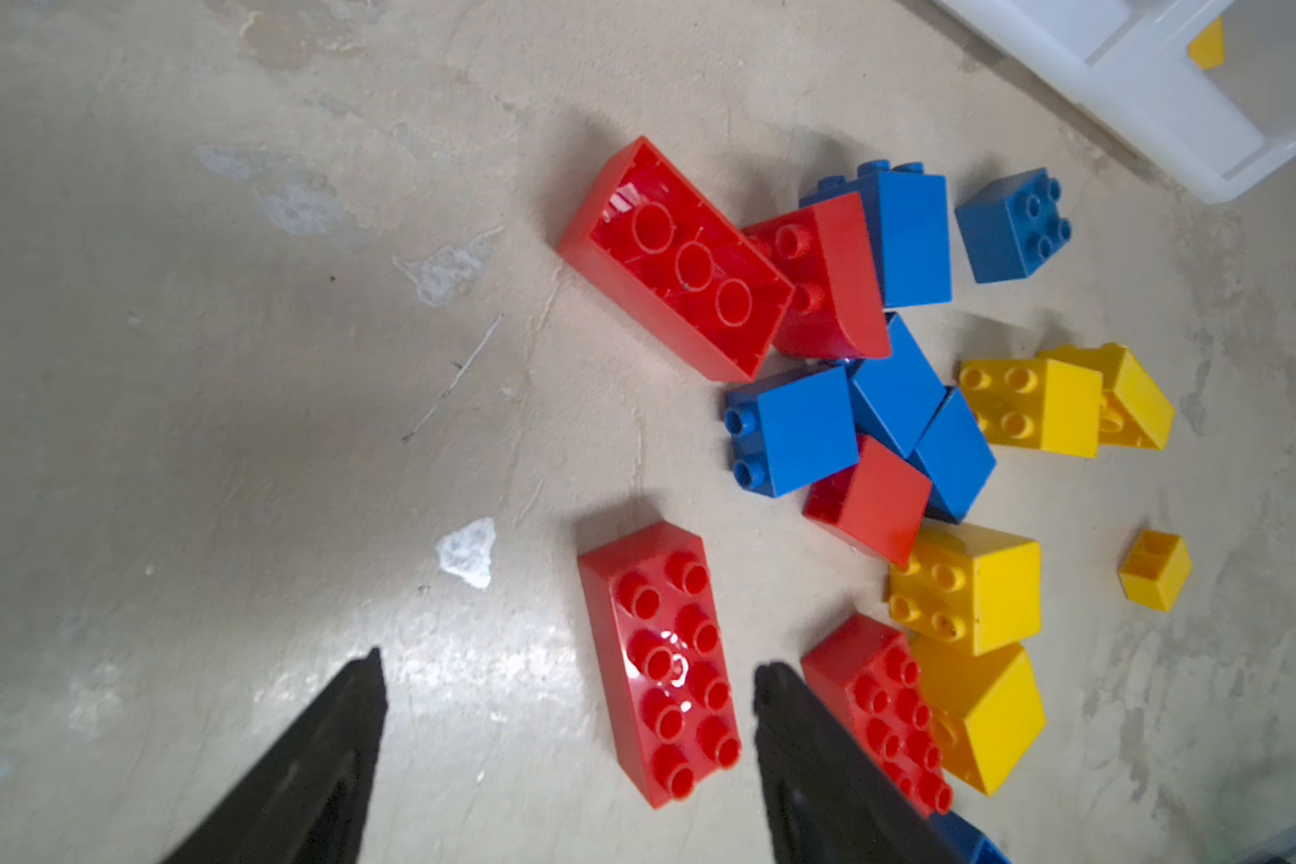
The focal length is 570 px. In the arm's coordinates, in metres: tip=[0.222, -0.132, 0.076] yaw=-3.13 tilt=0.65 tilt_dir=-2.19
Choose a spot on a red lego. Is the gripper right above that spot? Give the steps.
Red lego: pixel (648, 591)
Spot straight below the gripper: (468, 587)
Offset right in the image: about 0.043 m
Offset up in the image: about 0.000 m
Image right, in the arm's axes = (cos(yaw), sin(yaw)) = (cos(-3.13), sin(-3.13)) = (-1.000, -0.012)
Image up, in the arm's axes = (-sin(yaw), cos(yaw)) = (0.012, -1.000)
Move = offset right * image right + offset up * image up = 0.043 * (-1.000, -0.012) + 0.000 * (0.012, -1.000) = (-0.043, -0.001) m
Goal = tip + move = (0.222, -0.132) + (-0.043, -0.001) = (0.179, -0.133) m
Length of the move = sqrt((-0.043)^2 + (-0.001)^2) = 0.043 m
Lined up (within 0.02 m)? 0.043 >= 0.02, so no
